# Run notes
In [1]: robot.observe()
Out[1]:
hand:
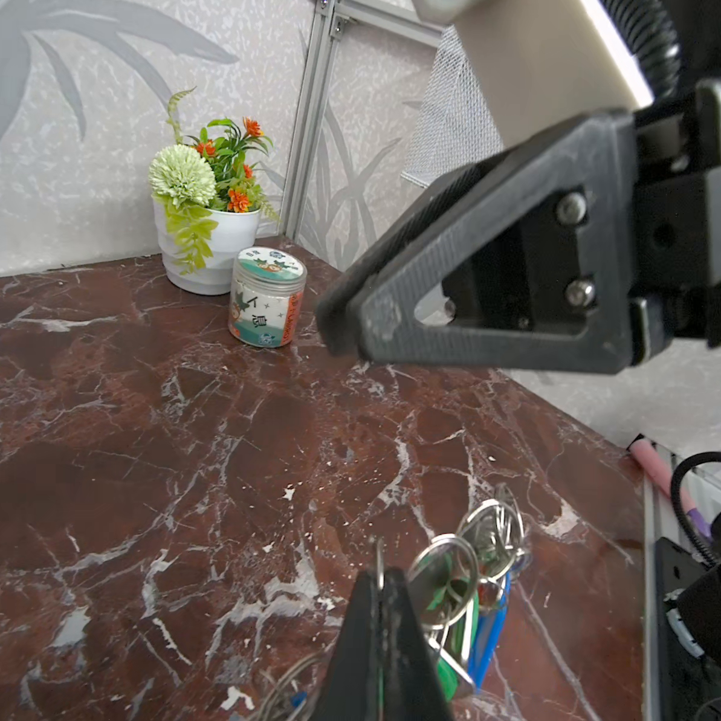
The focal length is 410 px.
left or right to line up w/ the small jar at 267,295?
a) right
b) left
b
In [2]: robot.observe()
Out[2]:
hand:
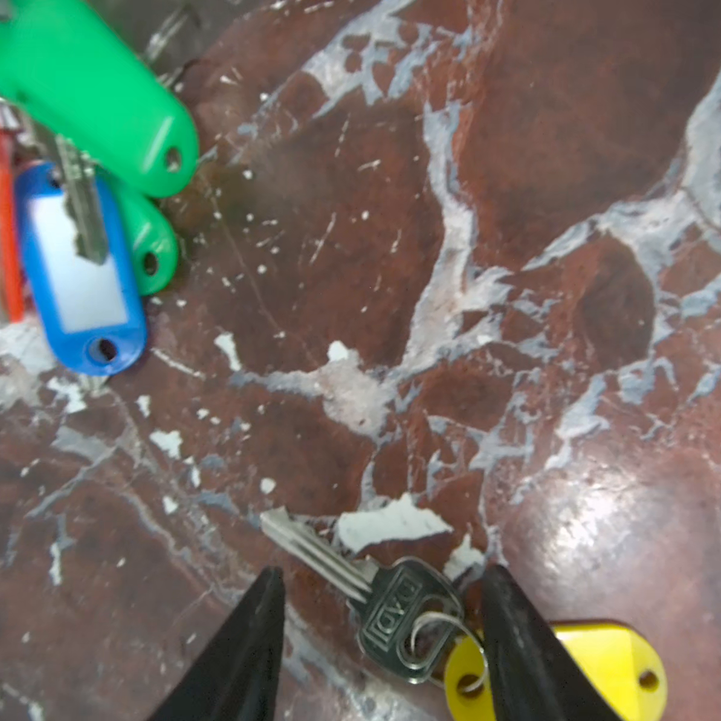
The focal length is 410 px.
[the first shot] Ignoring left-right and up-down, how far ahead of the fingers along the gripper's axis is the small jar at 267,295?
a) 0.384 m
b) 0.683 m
a
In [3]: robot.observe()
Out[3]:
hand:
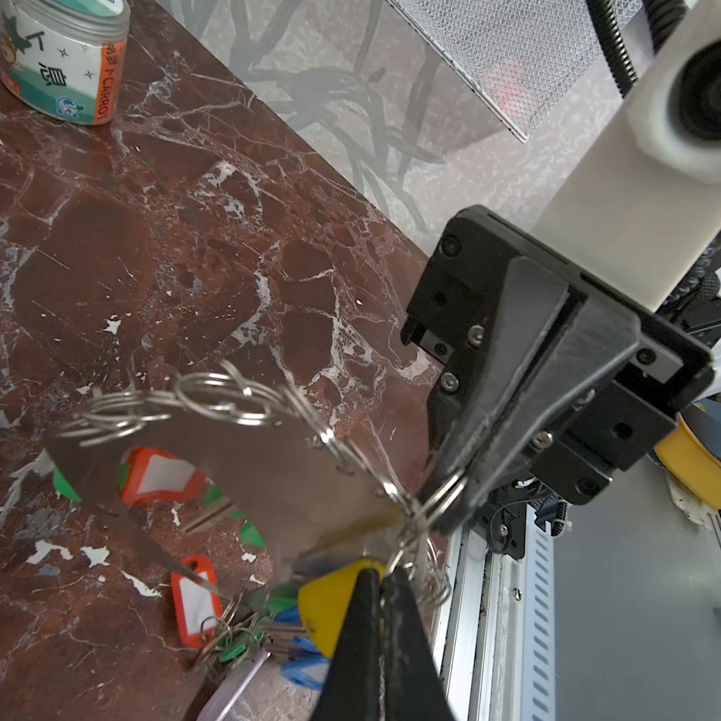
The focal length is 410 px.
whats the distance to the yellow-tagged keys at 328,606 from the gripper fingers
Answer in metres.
0.016 m
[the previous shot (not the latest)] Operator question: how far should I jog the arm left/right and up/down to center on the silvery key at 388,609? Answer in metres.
0.002 m to the right, 0.005 m down
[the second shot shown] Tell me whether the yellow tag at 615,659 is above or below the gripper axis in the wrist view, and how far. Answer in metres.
0.011 m down
